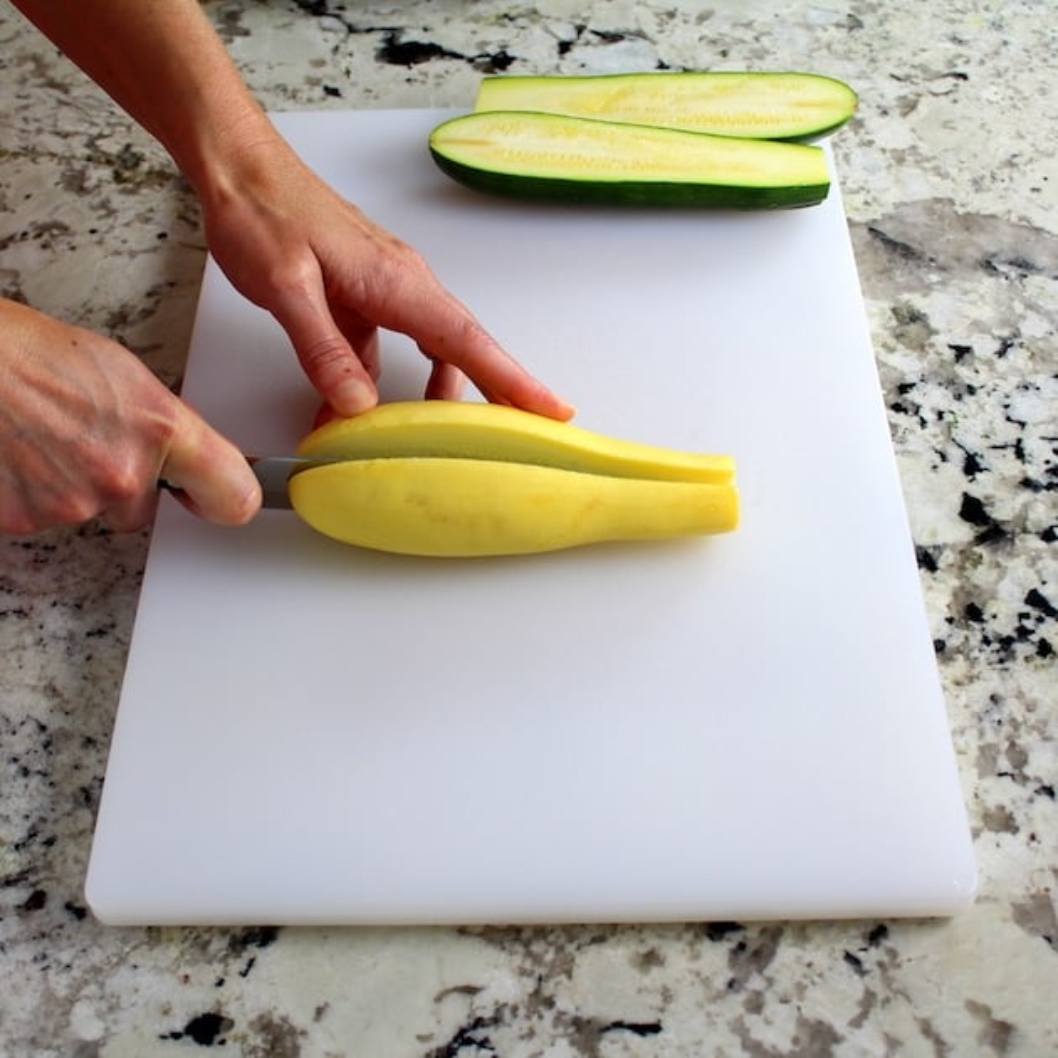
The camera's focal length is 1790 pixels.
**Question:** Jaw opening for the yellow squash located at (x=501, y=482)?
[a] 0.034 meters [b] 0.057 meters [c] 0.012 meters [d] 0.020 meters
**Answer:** b

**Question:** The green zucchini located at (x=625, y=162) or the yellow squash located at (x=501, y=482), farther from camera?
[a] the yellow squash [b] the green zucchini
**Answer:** b

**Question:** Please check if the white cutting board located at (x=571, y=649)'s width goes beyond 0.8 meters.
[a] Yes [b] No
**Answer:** b

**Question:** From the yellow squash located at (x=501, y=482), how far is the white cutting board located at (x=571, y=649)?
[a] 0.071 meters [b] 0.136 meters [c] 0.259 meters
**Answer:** a

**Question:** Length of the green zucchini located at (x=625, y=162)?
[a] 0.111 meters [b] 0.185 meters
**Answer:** b

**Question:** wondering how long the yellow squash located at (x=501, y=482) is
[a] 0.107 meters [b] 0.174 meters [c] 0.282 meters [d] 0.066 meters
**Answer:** b

